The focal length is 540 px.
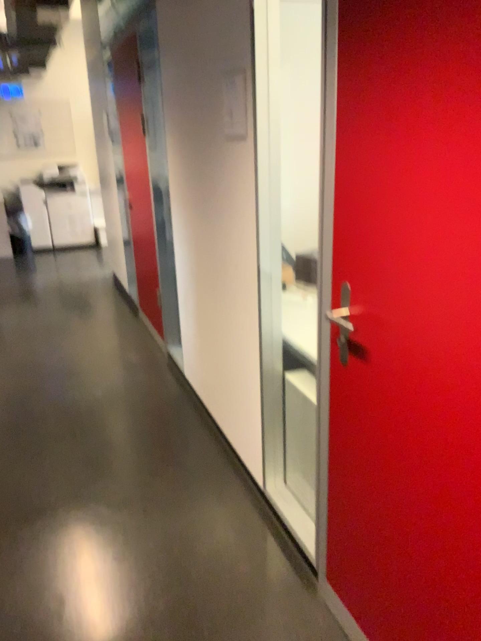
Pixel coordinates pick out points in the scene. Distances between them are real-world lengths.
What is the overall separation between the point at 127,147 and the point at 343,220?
283 centimetres

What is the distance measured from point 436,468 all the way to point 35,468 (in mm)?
2168

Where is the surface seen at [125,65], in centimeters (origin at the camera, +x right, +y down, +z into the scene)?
(-77, -167, 362)

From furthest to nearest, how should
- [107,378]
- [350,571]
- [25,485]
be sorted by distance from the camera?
1. [107,378]
2. [25,485]
3. [350,571]

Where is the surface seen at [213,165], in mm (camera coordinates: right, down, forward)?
(-112, -628, 2279)

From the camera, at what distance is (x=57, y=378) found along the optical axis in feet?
12.4

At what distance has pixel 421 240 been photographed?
3.58ft

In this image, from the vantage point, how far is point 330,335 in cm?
151

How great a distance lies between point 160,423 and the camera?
10.2ft

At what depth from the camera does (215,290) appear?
2480 millimetres

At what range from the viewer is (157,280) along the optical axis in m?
4.12

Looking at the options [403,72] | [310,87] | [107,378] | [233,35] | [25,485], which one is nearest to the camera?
[403,72]

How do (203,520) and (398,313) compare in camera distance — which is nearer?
(398,313)

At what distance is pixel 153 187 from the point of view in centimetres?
384

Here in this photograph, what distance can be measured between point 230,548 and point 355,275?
132 centimetres

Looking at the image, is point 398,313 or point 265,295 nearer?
point 398,313

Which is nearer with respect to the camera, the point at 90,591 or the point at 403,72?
the point at 403,72

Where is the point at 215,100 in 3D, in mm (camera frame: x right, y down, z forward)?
(-95, -841, 2121)

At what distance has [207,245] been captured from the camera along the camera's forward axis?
8.24 ft

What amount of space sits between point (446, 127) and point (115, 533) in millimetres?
1979

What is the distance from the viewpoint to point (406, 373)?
3.96 feet

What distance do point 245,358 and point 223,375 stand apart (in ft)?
1.30

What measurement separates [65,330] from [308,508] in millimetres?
3373
